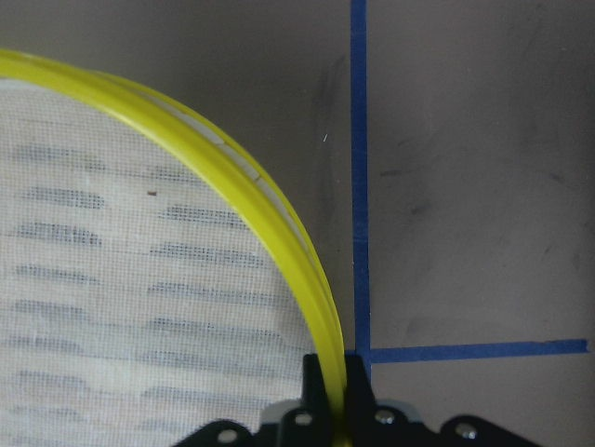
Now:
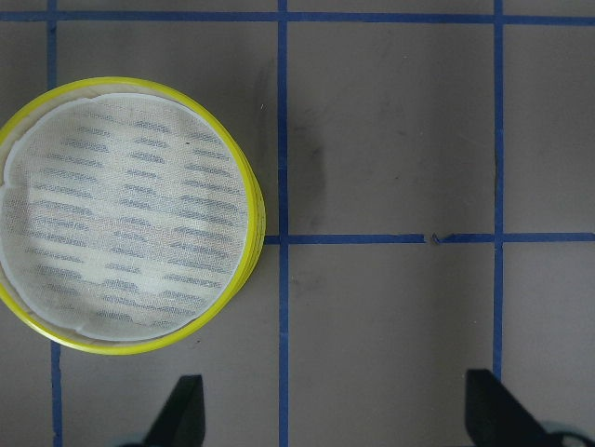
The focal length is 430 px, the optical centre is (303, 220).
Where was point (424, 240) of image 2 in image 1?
[587, 349]
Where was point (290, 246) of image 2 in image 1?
[374, 366]
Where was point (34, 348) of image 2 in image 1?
out of view
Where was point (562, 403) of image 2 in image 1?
out of view
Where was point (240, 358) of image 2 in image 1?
out of view
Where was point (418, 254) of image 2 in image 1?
[578, 371]
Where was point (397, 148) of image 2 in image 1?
[548, 202]
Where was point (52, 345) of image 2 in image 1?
out of view
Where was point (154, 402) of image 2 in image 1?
out of view
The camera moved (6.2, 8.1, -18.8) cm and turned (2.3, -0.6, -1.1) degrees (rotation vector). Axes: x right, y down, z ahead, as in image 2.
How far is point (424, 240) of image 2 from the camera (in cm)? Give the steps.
Same point in image 1: (587, 349)
Lens distortion: small
Without the rotation = (587, 349) rotated by (-2.3, 0.6, 1.1) degrees = (595, 375)
Disparity in x = 595 - 424 = 171 px
Pixels from centre = 595 - 303 = 292 px
Depth = (focal length * move right - pixels from centre * move ahead) / disparity = (430 * 6.2 - 292 * (-18.8)) / 171 = (2666 - (-5489.6)) / 171 = 8155.6 / 171 = 47.7 cm
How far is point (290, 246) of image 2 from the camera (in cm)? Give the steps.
Same point in image 1: (374, 366)
Lens distortion: small
Without the rotation = (374, 366) rotated by (-2.3, 0.6, 1.1) degrees = (377, 387)
Disparity in y = 387 - 246 = 141 px
Pixels from centre = 387 - 220 = 167 px
Depth = (focal length * move down - pixels from centre * move ahead) / disparity = (430 * 8.1 - 167 * (-18.8)) / 141 = (3483 - (-3139.6)) / 141 = 6622.6 / 141 = 47.0 cm
